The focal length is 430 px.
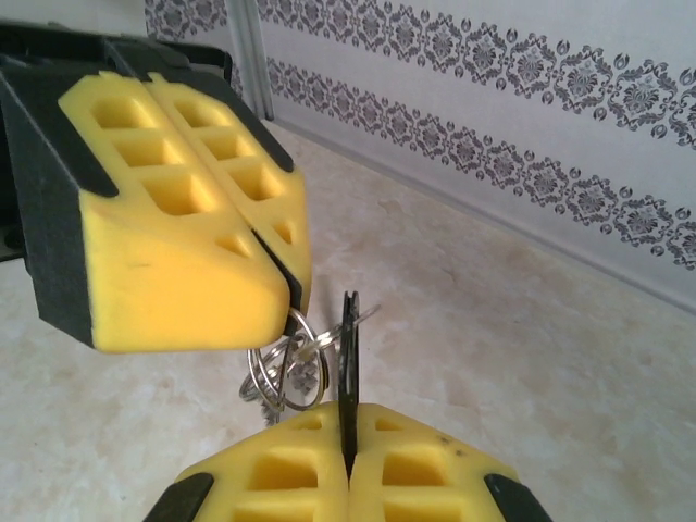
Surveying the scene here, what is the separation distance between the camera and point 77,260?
3.07 inches

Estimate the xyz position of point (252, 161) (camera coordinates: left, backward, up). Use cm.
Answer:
(2.2, -9.8, 2.4)

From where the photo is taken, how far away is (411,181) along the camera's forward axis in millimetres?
702

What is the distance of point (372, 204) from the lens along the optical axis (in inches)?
25.49

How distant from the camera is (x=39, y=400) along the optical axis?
0.442m

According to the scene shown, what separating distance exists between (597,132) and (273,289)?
0.519 m

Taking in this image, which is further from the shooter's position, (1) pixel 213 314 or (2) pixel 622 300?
(2) pixel 622 300

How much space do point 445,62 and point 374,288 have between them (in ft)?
1.023

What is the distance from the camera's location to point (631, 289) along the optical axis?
516 millimetres

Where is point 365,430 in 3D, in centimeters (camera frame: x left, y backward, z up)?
(-0.3, -7.8, -3.0)

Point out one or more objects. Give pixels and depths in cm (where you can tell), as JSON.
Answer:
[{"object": "key", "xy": [348, 348], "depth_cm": 8.7}, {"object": "small rings", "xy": [281, 369]}]

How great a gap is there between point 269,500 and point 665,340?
0.546 m

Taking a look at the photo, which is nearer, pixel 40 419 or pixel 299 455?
pixel 299 455

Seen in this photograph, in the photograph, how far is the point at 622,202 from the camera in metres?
0.500

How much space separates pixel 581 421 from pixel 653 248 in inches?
9.45

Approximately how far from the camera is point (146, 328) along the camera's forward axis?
8.2cm

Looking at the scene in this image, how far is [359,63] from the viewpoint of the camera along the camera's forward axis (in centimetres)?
65.8

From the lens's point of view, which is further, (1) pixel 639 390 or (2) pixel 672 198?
(2) pixel 672 198
